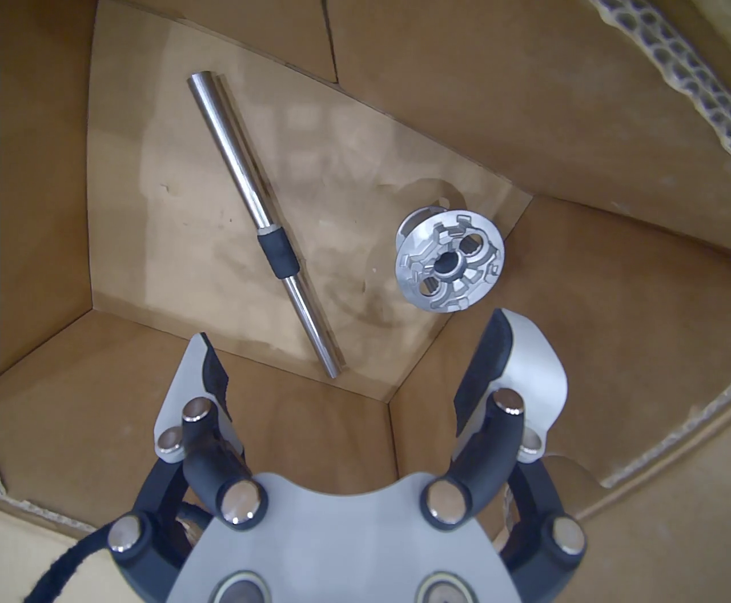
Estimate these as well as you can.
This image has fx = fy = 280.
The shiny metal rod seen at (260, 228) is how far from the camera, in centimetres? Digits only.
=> 18.0
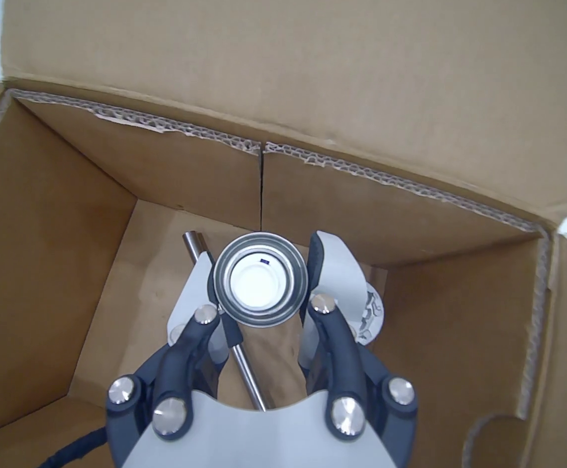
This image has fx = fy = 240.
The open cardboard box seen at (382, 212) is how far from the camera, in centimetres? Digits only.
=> 14.0
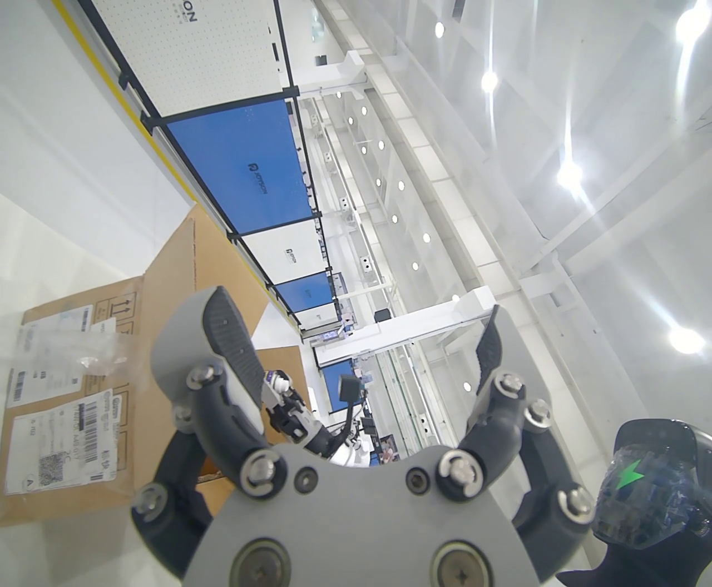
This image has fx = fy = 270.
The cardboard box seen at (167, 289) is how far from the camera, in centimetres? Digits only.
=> 26.2
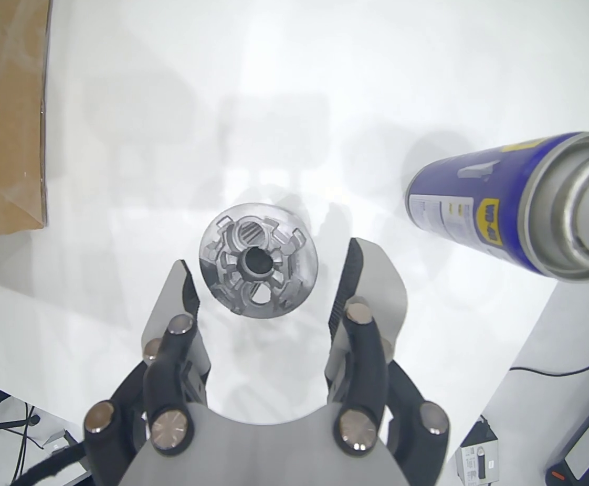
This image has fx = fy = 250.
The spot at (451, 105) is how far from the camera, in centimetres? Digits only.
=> 14.6
